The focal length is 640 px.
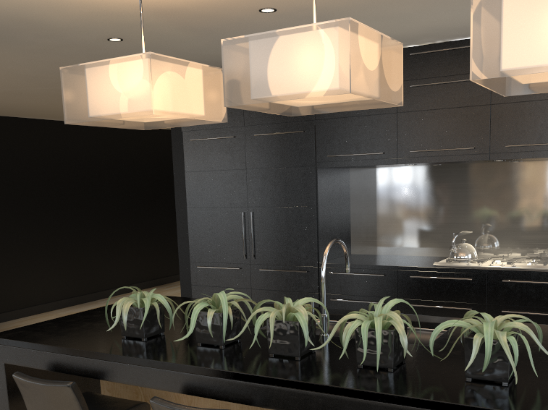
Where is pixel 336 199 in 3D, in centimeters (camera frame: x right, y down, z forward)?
(57, -5, 587)

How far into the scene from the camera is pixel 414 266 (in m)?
5.13

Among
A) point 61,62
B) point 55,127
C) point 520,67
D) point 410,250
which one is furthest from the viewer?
point 55,127

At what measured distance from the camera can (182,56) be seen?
517 cm

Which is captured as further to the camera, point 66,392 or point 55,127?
point 55,127

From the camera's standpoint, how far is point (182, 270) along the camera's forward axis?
635 cm

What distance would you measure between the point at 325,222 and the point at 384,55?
10.4 feet

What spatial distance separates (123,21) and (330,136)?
2.03m

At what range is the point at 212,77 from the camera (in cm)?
314

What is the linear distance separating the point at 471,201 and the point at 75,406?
3.99m

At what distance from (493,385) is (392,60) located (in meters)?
1.35

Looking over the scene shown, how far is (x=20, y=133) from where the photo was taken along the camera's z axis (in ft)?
29.4

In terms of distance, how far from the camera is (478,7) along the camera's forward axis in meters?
2.08

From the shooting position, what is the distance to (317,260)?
18.2 ft

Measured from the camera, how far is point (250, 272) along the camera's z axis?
5923 millimetres

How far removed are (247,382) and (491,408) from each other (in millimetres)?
854

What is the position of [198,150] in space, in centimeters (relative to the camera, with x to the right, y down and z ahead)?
(-71, -51, 615)

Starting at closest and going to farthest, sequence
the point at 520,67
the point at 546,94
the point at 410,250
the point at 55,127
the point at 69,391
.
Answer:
the point at 520,67
the point at 69,391
the point at 546,94
the point at 410,250
the point at 55,127

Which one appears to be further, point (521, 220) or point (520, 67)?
point (521, 220)

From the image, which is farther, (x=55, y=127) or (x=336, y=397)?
(x=55, y=127)

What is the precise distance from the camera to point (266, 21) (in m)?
4.17

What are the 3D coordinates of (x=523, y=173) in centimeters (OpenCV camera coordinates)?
(206, -25, 533)

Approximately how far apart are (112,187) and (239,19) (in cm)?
679
